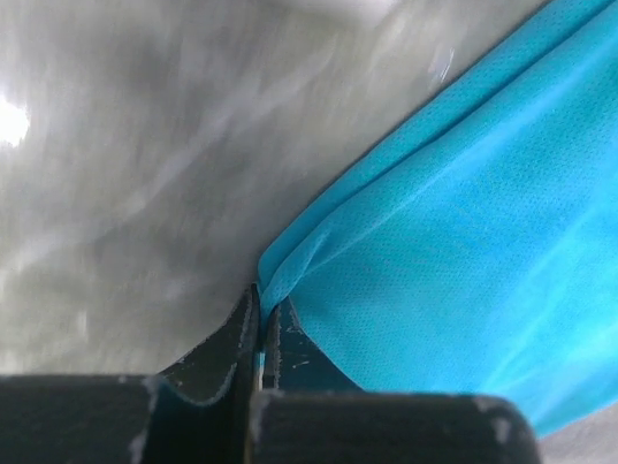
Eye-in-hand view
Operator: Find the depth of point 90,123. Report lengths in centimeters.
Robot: 10.6 cm
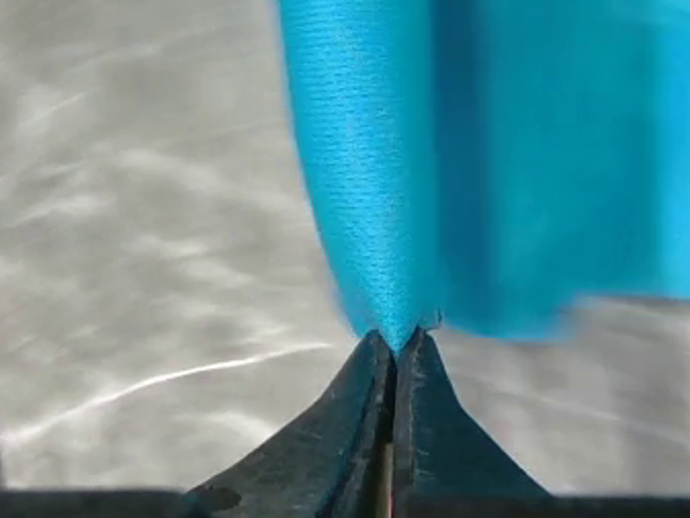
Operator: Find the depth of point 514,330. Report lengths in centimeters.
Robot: 24.4 cm
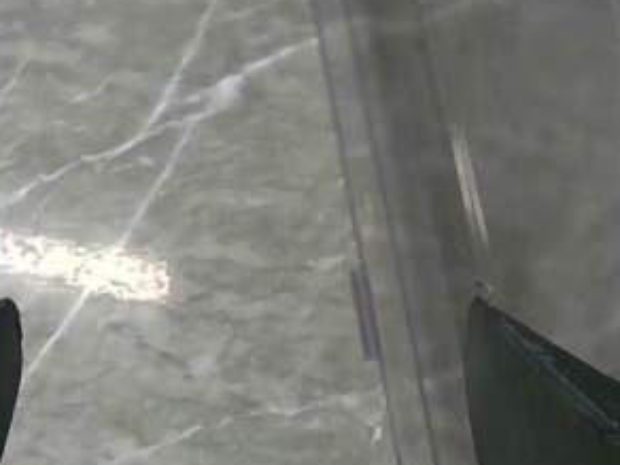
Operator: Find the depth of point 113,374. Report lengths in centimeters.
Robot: 40.0 cm
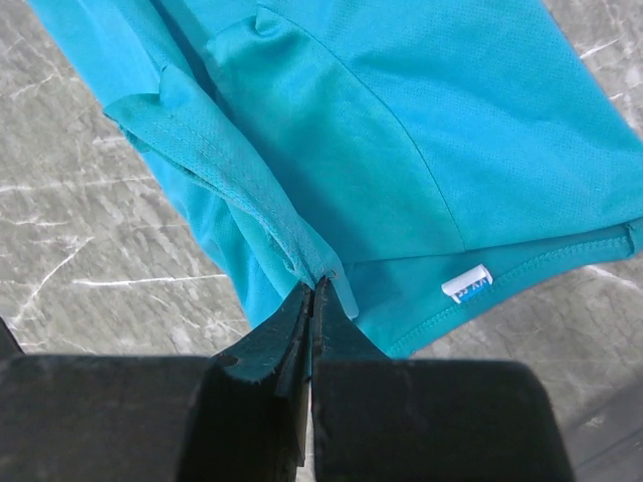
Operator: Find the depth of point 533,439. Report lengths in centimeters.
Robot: 3.0 cm
